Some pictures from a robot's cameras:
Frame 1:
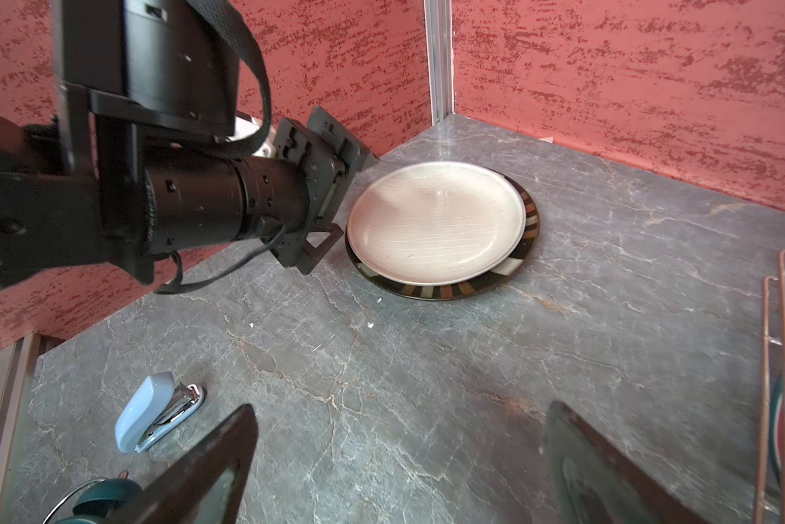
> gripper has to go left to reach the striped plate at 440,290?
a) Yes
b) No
b
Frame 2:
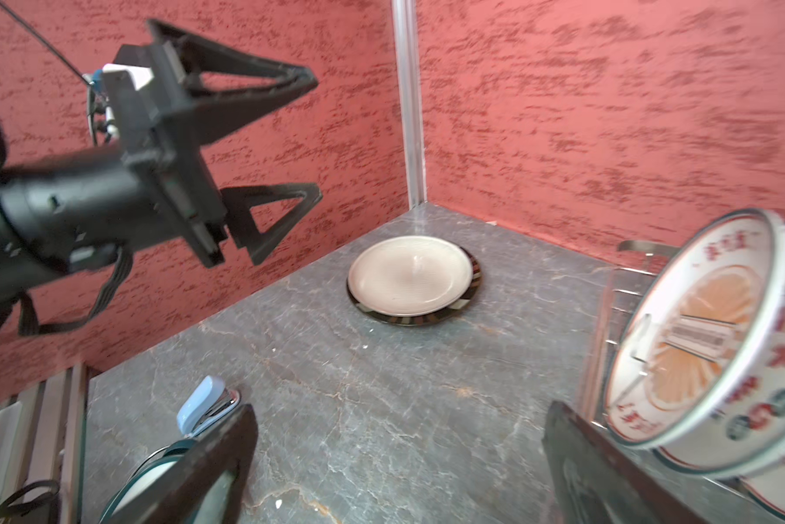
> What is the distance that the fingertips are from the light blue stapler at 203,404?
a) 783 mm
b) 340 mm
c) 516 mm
b
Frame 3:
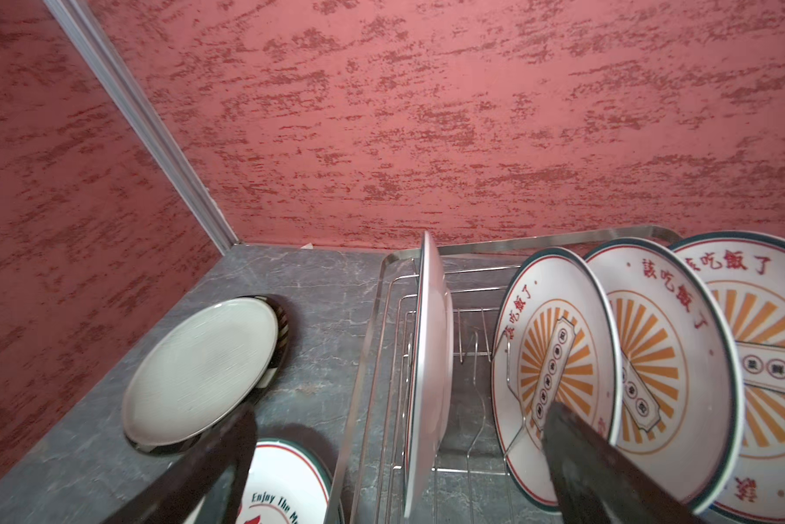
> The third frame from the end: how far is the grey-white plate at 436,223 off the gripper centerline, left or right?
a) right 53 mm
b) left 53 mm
a
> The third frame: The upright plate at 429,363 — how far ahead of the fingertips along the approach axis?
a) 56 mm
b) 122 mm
a
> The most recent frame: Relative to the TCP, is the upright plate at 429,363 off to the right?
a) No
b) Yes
b
